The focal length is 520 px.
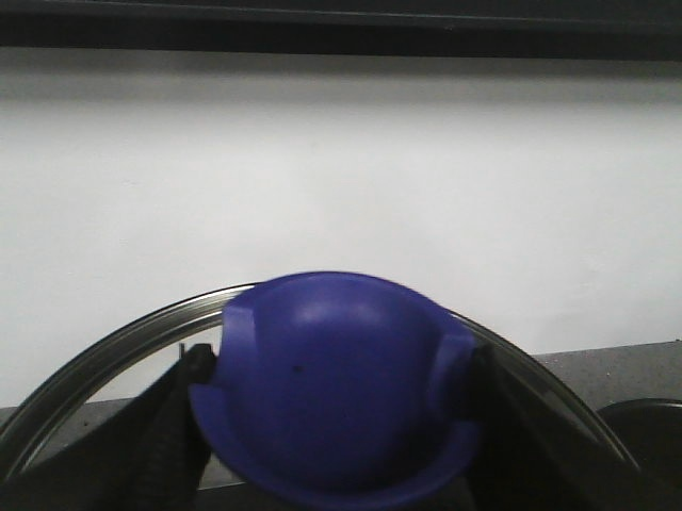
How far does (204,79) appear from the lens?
0.337m

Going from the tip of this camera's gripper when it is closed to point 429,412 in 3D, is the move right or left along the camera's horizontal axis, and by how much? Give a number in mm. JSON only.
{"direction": "right", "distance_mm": 18}

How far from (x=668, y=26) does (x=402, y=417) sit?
32.1 cm

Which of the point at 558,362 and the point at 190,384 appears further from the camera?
the point at 558,362

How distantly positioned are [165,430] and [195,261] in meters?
0.327

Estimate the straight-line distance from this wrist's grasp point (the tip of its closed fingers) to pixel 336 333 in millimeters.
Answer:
11

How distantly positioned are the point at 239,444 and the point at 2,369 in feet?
1.404

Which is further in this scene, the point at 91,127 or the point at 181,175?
the point at 181,175

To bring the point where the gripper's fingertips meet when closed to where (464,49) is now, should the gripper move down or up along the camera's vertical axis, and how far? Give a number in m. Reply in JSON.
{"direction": "up", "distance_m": 0.137}

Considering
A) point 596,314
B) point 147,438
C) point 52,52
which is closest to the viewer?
point 147,438

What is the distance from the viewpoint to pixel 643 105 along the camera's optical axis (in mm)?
416

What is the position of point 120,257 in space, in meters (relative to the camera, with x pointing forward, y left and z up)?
(0.391, 0.163, -0.017)

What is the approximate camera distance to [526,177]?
428 mm

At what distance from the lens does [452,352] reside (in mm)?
108

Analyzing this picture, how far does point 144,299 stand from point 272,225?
117 millimetres

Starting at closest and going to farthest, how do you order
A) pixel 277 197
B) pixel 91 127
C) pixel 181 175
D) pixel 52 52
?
pixel 52 52, pixel 91 127, pixel 181 175, pixel 277 197

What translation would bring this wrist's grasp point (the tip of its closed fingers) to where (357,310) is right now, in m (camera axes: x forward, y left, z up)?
(0.007, -0.004, 0.015)

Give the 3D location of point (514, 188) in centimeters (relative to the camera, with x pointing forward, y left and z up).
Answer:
(43.1, -14.1, 3.7)

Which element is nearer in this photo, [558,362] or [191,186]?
[191,186]

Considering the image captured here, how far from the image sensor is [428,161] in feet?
1.319

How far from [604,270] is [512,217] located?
0.126m

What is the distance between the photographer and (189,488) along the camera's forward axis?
3.89 inches

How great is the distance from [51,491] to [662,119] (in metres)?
0.482

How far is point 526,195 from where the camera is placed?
437 millimetres

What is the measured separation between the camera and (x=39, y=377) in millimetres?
434

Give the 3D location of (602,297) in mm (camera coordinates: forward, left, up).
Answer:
(515, -254, -61)

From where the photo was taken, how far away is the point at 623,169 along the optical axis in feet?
1.454
